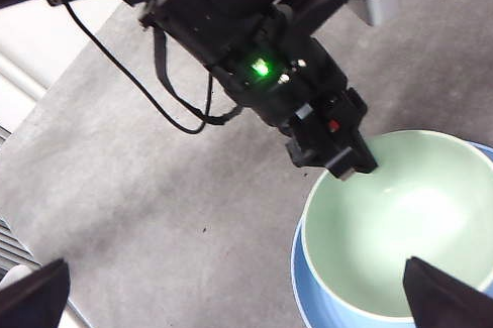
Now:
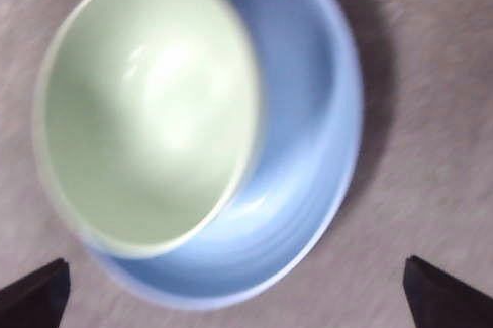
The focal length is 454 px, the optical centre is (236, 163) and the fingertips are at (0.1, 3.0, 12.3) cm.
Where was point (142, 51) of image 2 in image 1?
[404, 180]
